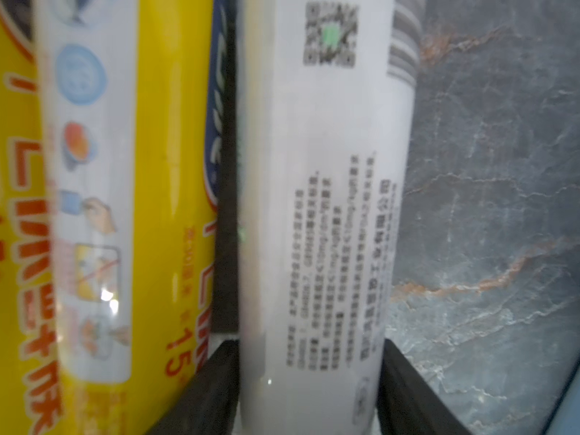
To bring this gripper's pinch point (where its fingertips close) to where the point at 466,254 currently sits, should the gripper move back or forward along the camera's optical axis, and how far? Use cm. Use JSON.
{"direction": "forward", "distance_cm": 2.4}

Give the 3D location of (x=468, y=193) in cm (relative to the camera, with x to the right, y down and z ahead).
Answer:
(8.5, -1.1, 11.2)

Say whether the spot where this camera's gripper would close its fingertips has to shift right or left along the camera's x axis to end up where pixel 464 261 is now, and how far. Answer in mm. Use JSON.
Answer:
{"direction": "right", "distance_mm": 85}

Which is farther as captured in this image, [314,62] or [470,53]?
[470,53]

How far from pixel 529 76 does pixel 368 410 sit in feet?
0.477

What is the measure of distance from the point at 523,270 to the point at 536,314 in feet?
0.104

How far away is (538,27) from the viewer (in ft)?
0.327

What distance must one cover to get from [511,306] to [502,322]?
0.033 feet

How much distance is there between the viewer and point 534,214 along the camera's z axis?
0.121 meters

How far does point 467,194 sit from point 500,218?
25 millimetres

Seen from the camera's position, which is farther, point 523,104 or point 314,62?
point 523,104

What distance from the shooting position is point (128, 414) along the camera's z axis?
0.066 metres

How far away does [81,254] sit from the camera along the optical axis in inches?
2.26

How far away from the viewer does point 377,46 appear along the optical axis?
0.055m

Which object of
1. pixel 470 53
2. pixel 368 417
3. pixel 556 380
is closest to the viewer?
pixel 368 417

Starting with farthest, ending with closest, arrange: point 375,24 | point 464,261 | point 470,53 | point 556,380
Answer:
point 556,380, point 464,261, point 470,53, point 375,24

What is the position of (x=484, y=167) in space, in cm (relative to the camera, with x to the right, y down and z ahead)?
(9.2, -2.2, 11.1)

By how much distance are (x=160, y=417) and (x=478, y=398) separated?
17.6 centimetres

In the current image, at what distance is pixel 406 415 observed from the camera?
7.2cm

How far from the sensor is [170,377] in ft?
0.230

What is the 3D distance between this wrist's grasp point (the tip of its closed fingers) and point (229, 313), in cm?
3.4

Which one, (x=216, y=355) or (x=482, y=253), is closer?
(x=216, y=355)

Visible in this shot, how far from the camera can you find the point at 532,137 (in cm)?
11.1

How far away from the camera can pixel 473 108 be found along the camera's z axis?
0.340 feet

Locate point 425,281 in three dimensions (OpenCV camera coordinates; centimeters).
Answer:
(6.8, 3.0, 12.0)

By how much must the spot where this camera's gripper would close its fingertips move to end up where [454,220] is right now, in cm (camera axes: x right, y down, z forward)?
(7.5, -4.8, 1.9)

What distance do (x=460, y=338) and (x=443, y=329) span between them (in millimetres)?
14
